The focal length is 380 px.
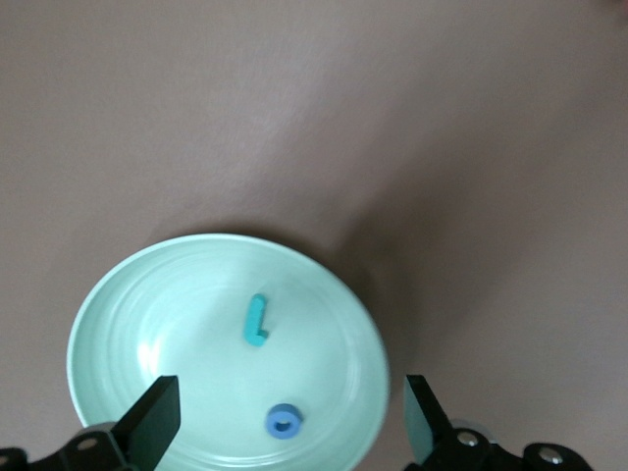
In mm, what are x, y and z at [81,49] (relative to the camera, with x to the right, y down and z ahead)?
(-131, -106, 211)

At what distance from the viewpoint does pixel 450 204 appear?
231 mm

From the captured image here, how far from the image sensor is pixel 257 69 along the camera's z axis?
0.21 metres

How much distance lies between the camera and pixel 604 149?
22.2 centimetres

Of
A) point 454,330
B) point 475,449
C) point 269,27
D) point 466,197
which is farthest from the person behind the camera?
point 454,330

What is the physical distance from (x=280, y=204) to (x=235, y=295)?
64 mm

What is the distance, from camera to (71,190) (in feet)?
0.76

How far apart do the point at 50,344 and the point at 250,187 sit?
6.96 inches

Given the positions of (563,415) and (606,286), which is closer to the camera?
(606,286)

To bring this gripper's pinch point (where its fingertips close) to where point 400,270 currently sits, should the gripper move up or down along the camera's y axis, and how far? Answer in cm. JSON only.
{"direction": "up", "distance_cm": 4.3}

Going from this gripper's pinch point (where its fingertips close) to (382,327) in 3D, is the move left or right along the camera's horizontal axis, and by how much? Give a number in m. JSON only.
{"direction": "right", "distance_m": 0.053}

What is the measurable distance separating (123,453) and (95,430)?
0.01 m

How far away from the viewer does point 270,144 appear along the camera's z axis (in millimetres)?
223

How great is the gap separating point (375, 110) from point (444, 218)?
7.7 centimetres

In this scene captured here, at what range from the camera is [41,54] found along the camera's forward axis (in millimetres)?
211

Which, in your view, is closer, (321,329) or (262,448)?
(321,329)

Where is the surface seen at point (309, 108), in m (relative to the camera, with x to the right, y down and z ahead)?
(-0.004, -0.075, 0.218)

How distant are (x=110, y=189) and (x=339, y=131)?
14.2cm

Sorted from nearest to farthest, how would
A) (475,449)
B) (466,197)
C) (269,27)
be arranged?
(475,449) < (269,27) < (466,197)

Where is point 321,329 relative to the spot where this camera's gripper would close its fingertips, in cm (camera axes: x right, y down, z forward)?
(1.3, -0.5, 7.9)

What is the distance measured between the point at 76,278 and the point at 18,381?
0.09 m

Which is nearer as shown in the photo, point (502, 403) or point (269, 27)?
point (269, 27)

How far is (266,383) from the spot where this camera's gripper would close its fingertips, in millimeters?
100

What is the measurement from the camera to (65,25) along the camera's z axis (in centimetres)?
20.8

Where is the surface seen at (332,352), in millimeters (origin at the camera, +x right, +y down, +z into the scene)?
(10, 73, 247)

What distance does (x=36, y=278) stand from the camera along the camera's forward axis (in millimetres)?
244

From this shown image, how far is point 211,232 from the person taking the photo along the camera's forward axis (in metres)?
0.24
